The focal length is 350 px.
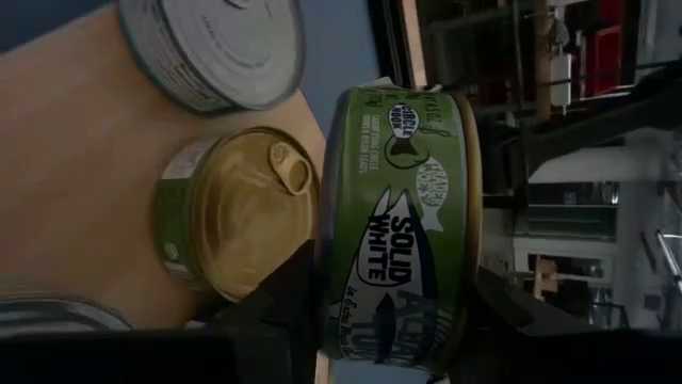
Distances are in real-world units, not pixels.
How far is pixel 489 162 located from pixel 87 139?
1.311 feet

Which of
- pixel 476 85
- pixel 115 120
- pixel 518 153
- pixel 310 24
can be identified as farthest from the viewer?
pixel 476 85

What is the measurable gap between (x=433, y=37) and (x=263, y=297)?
8.923 feet

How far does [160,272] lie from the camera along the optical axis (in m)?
0.164

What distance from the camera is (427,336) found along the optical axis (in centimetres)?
8.3

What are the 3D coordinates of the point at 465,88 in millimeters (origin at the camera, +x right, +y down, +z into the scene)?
(1015, -890, 2858)

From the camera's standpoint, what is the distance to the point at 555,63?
2.030m

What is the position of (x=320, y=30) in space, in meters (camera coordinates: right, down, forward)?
(-0.023, -0.164, 0.341)

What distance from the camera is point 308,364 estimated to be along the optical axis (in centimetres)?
7.6

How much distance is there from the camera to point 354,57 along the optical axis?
0.396 meters

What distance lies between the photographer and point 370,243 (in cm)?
7.7

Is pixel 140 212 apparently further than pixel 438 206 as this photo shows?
Yes

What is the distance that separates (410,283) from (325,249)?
0.068 feet

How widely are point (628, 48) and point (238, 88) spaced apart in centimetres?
455.5

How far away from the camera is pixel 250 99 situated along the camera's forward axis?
0.528ft

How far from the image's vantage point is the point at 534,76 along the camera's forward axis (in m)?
2.160

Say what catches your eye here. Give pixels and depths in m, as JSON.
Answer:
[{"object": "green-labelled tuna tin", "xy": [400, 213], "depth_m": 0.078}, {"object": "matching gold-lidded green tin", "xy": [240, 213], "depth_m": 0.155}]

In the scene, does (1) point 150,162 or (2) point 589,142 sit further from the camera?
(2) point 589,142
